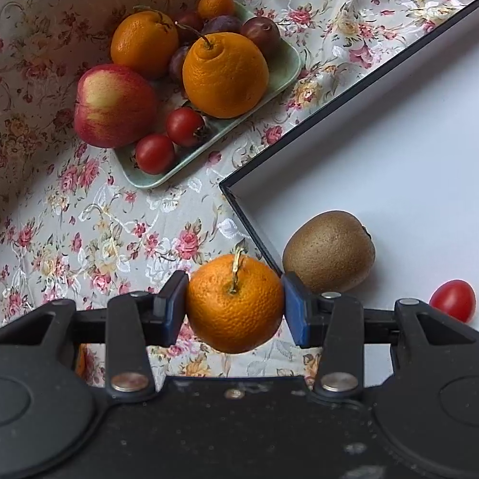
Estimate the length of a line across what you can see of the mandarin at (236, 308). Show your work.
Real size: about 3.7 cm
Opposite edges: (219, 256), (251, 350)
Size in the image = sqrt((251 - 219)^2 + (350 - 256)^2) = 99 px
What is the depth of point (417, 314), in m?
0.079
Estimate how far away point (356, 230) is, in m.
0.207
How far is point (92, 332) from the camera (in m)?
0.085
